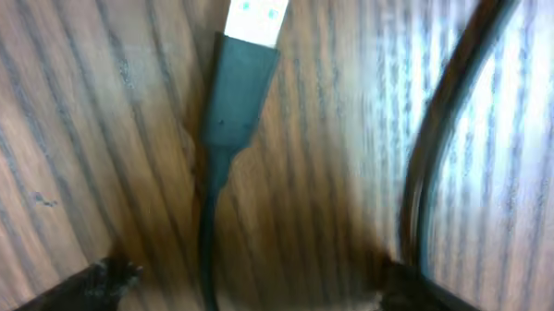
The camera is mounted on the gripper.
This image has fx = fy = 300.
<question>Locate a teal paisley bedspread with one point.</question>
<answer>no teal paisley bedspread visible</answer>
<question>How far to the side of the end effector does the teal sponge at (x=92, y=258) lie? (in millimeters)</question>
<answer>not in this picture</answer>
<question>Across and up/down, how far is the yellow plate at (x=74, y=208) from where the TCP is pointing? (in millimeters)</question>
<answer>not visible</answer>
